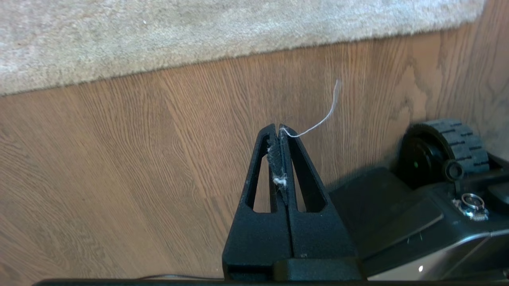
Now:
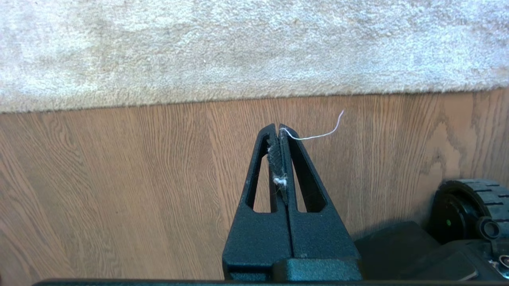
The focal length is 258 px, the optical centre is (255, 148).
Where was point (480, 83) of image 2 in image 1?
[448, 20]
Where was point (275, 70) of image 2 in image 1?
[230, 26]
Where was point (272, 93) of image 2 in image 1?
[230, 53]
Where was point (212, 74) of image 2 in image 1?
[156, 38]
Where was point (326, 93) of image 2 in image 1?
[290, 47]
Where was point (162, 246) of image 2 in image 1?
[141, 223]
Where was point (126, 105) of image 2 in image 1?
[62, 84]
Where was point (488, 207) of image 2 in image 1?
[452, 147]
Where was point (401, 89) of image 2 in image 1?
[369, 34]
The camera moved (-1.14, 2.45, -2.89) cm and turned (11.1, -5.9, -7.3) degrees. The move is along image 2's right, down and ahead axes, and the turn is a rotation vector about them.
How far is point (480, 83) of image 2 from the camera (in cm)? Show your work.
In image 1: (448, 20)
Lens distortion: small
Without the rotation = (448, 20) rotated by (-11.1, 5.9, 7.3) degrees = (490, 96)
Disparity in y = 96 - 83 = 13 px
Pixels from centre = 96 - 148 = -52 px
Depth = (focal length · move down - pixels from centre · move ahead) / disparity = (258 · 2.45 - (-52) · (-2.89)) / 13 = (632.1 - 150.28) / 13 = 481.82 / 13 = 37.1 cm
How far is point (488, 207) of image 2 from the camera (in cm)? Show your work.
In image 1: (452, 147)
Lens distortion: small
Without the rotation = (452, 147) rotated by (-11.1, 5.9, 7.3) degrees = (500, 230)
Disparity in y = 230 - 207 = 23 px
Pixels from centre = 230 - 148 = 82 px
Depth = (focal length · move down - pixels from centre · move ahead) / disparity = (258 · 2.45 - 82 · (-2.89)) / 23 = (632.1 - (-236.98)) / 23 = 869.08 / 23 = 37.8 cm
